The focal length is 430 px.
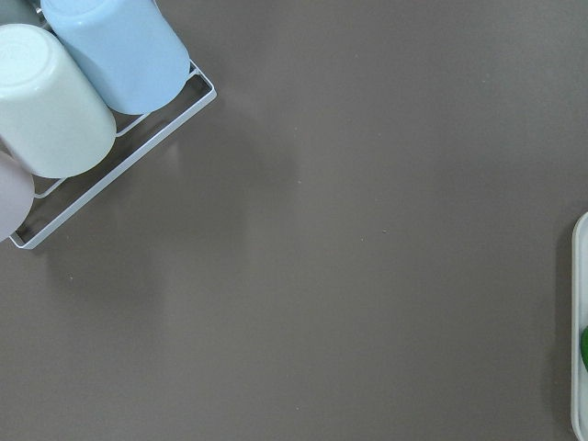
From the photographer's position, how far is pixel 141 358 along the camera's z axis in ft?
1.227

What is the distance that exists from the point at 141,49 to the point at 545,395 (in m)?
0.424

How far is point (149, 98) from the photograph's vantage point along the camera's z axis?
0.309 m

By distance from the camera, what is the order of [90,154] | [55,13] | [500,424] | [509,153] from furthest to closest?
1. [509,153]
2. [500,424]
3. [90,154]
4. [55,13]

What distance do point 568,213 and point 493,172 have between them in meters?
0.077

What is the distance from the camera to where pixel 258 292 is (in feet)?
1.255

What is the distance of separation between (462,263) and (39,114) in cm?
34.9

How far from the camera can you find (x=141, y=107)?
312mm

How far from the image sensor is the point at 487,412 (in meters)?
0.369

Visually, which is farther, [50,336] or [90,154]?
[50,336]

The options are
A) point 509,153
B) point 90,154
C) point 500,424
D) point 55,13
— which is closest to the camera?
point 55,13

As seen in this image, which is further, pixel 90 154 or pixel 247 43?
pixel 247 43

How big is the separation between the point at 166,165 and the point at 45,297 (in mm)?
159

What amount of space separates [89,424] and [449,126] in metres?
0.420

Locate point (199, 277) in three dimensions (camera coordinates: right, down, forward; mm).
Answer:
(-85, 49, 384)

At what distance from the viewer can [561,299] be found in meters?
0.383

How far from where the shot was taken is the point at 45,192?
0.386 meters

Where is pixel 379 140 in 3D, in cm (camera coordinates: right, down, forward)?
(8.1, -7.8, 40.4)

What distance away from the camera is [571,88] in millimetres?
412

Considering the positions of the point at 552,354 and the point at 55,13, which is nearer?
the point at 55,13

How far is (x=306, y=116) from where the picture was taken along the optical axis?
0.407 m

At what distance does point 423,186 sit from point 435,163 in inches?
0.99

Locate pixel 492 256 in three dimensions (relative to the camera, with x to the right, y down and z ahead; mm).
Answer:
(180, 31, 388)
